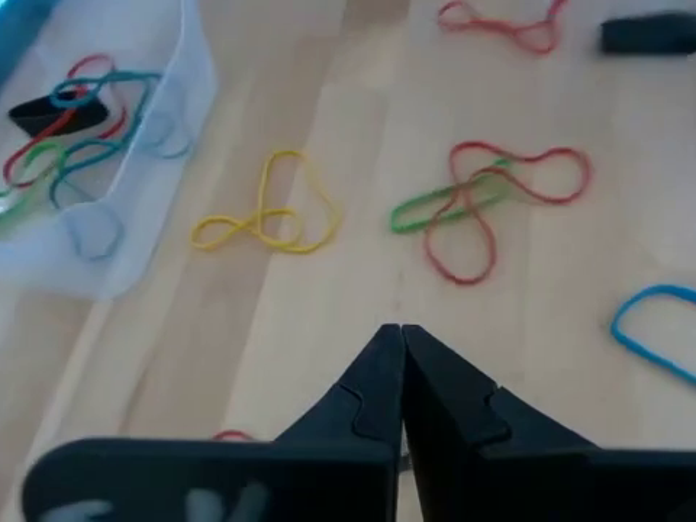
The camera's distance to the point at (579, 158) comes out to 10.9 in.
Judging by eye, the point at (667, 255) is 9.7 in from the camera.
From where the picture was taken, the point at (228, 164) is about 11.5 in away.
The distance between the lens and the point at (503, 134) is 11.4 in.
